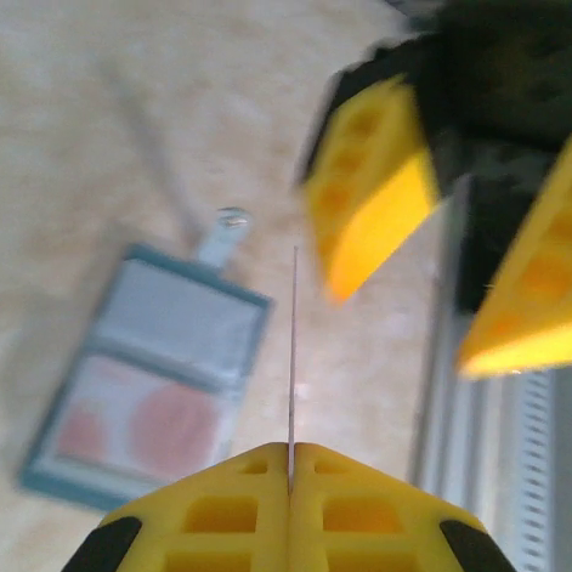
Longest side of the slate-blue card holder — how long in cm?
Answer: 20.0 cm
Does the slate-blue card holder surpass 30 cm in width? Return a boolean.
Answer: False
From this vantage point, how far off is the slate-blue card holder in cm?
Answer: 28.4 cm
